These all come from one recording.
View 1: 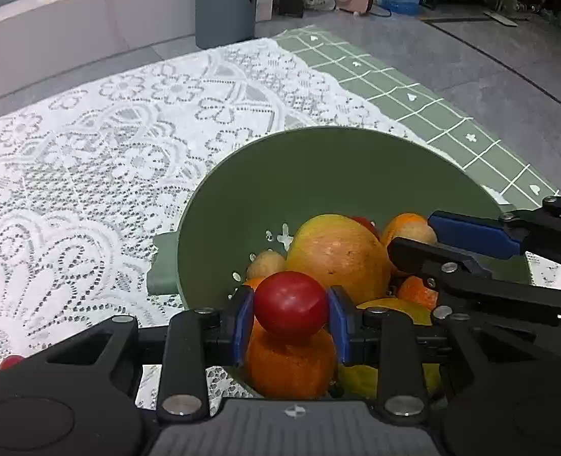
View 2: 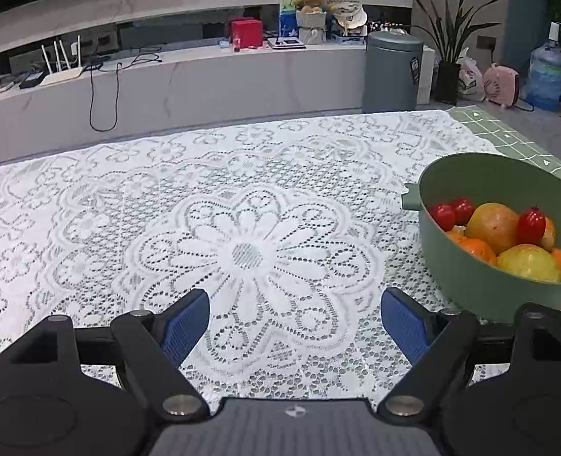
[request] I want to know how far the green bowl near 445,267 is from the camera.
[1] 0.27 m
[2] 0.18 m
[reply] [1]
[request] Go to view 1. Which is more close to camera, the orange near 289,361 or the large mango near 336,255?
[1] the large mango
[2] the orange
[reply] [2]
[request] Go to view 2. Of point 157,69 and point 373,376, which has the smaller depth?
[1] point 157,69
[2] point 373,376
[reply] [2]
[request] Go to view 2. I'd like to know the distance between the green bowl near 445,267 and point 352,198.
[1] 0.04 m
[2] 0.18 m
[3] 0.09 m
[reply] [2]
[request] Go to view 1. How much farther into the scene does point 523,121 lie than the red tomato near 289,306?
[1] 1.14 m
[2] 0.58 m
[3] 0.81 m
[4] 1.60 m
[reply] [1]
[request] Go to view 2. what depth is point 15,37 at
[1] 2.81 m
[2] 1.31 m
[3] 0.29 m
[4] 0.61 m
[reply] [2]
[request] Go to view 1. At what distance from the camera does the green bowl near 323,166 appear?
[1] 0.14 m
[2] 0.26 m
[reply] [2]
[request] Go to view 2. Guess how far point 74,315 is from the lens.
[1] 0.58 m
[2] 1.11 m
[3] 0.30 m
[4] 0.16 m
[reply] [3]
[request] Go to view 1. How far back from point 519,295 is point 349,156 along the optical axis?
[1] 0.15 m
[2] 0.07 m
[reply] [1]
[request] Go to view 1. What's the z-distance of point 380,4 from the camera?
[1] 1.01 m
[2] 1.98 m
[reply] [2]
